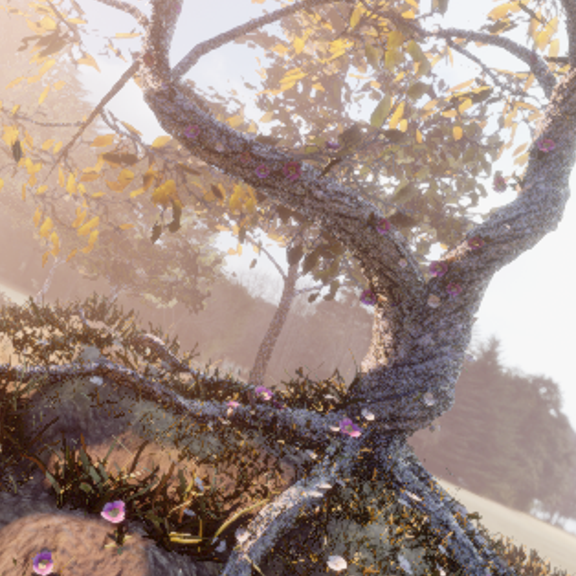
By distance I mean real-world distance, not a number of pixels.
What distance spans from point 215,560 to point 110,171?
39.4m

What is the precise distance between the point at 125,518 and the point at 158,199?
45.7ft

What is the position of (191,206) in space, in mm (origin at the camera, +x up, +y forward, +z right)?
(5645, 39167, -6694)

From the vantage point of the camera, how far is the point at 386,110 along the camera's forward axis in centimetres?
1640

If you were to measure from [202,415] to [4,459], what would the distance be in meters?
3.85

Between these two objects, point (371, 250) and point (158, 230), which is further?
point (158, 230)

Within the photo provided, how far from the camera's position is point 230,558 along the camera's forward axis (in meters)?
8.49

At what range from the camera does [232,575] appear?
8328 mm

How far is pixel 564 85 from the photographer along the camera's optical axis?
14.2m

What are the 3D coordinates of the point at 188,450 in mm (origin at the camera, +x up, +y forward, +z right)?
(-2710, 10369, -1790)

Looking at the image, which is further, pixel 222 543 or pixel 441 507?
pixel 441 507

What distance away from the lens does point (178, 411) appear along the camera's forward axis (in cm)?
1151

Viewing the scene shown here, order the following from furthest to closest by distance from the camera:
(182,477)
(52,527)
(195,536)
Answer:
(182,477) → (195,536) → (52,527)

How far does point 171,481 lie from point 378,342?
19.1 feet

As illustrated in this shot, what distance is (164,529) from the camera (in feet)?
29.4

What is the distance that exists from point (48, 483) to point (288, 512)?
3739mm

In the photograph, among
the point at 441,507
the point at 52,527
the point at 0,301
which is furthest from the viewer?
the point at 0,301

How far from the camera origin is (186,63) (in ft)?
45.0

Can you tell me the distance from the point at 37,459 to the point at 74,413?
5.36 ft

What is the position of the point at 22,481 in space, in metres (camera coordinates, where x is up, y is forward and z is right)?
(-2.99, 9.05, -4.17)

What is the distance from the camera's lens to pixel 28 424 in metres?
9.96

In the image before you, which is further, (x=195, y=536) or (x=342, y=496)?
(x=342, y=496)

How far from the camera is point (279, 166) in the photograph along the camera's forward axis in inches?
492
